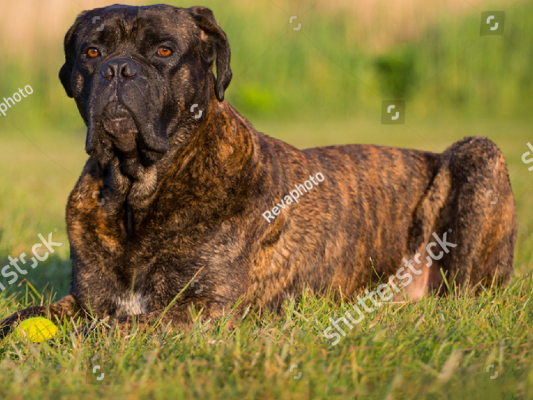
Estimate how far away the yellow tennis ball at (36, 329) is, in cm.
329.9
